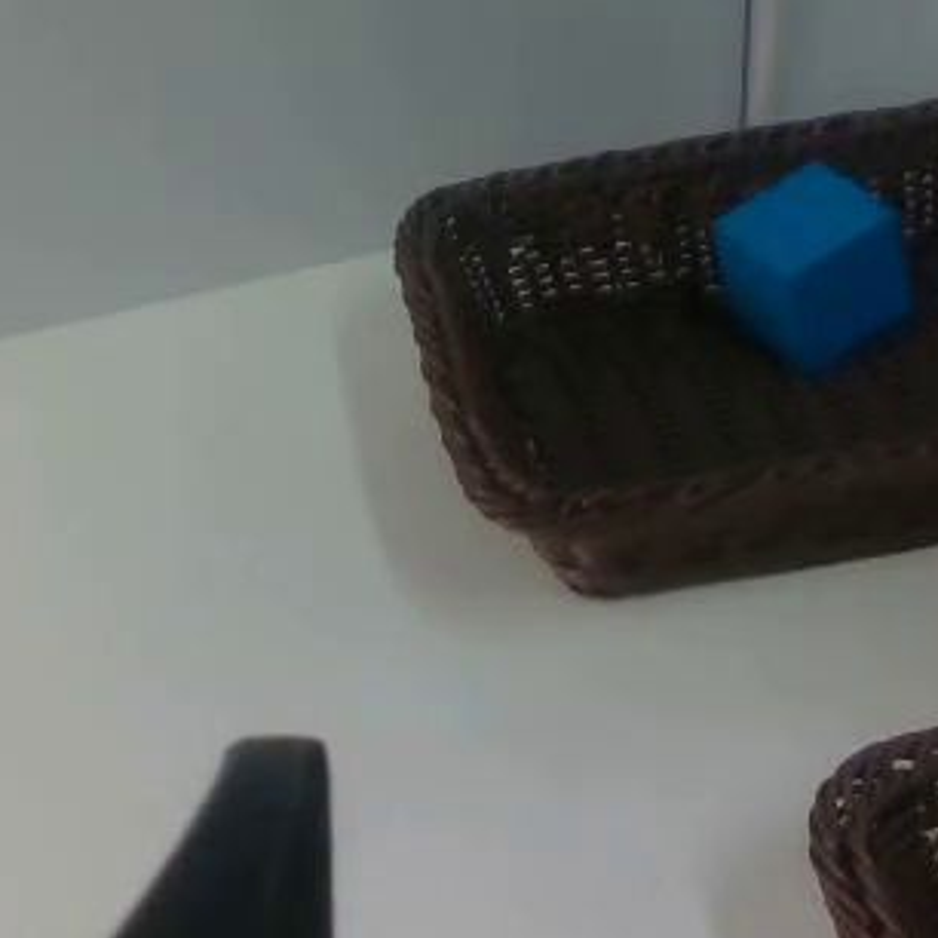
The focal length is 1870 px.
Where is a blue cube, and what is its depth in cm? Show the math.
Pixel: (810, 259)
Endpoints: (735, 317), (896, 215)
Span in pixels = sqrt((896 - 735)^2 + (317 - 215)^2) = 191 px
Actual span: about 7.1 cm
Distance = focal length * actual span / span in pixels = 1870 * 7.1 / 191 = 69.5 cm
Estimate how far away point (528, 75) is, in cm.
78.1
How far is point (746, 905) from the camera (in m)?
0.566
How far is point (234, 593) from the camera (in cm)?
67.8
